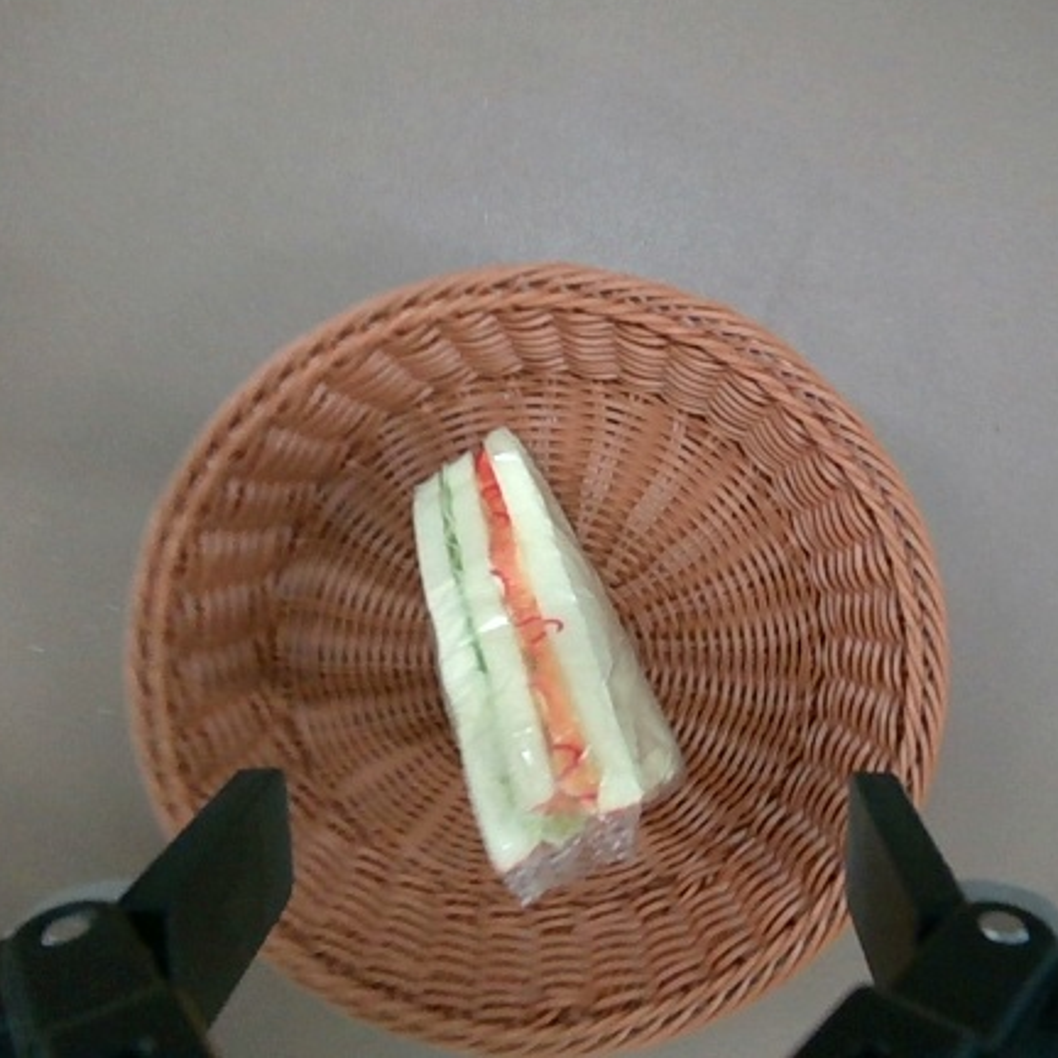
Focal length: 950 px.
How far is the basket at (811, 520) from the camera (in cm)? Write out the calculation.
Real span ~ 28.9 cm
Opposite edges: (301, 340), (782, 978)
Apparent span = sqrt((782 - 301)**2 + (978 - 340)**2) = 799 px
Distance = focal length * real span / apparent span = 950 * 28.9 / 799 = 34.4 cm
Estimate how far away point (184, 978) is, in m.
0.115
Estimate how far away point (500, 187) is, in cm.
37.2
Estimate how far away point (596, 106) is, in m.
0.370
